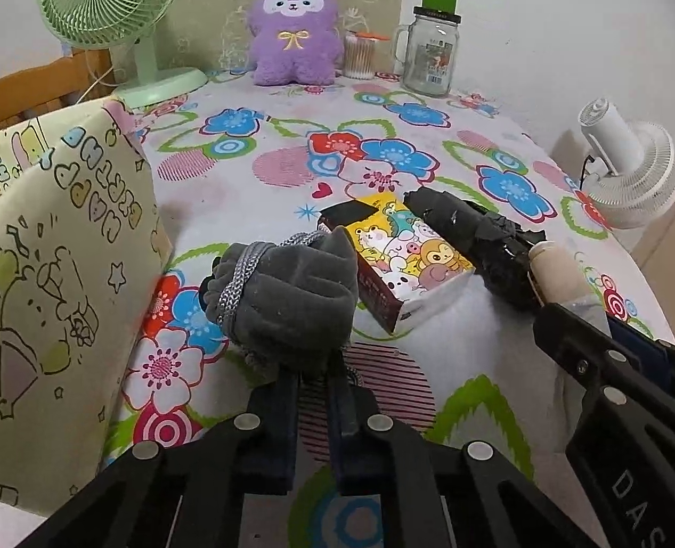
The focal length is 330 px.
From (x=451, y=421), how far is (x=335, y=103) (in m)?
0.364

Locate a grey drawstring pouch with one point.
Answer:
(284,296)

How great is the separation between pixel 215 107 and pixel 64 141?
319mm

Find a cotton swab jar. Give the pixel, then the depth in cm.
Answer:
(361, 57), 44.1 cm

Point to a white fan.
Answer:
(630, 169)

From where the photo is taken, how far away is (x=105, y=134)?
94 millimetres

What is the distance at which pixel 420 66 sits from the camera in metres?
0.404

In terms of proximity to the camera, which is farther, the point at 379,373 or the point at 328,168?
the point at 328,168

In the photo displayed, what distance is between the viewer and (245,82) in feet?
1.400

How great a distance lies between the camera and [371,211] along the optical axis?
0.174 m

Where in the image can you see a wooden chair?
(12, 99)

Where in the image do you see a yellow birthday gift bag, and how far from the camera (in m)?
(33, 275), 0.062 m

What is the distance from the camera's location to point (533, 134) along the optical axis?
62.3 centimetres

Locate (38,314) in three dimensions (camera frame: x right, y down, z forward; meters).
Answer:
(-0.085, 0.012, 0.064)

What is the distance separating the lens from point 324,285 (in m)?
0.111

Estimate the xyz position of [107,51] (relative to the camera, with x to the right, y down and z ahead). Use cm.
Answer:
(-43.7, -44.2, 40.9)

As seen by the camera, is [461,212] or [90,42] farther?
[90,42]

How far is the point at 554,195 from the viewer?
0.881 feet

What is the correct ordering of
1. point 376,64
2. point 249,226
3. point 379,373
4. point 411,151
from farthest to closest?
point 376,64, point 411,151, point 249,226, point 379,373

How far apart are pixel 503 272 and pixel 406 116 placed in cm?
26.7

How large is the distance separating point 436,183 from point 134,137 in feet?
0.705

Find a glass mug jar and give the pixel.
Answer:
(433,49)

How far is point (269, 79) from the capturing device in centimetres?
40.1
